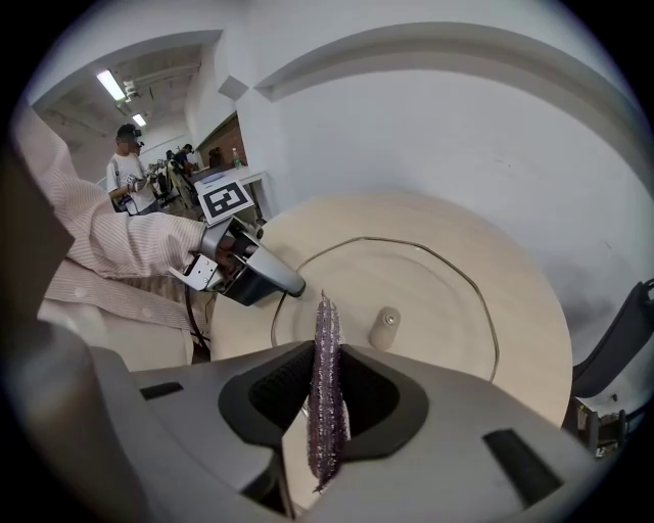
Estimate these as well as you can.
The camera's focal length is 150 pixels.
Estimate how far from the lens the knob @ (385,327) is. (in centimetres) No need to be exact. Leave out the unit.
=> 24
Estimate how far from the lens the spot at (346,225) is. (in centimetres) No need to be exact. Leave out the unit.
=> 47
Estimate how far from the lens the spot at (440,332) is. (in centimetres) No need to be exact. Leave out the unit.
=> 22
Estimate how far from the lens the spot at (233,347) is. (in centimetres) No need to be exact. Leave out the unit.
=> 22
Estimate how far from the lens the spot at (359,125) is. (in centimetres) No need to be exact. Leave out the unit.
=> 68
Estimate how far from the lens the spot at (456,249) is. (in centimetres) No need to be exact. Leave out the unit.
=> 37
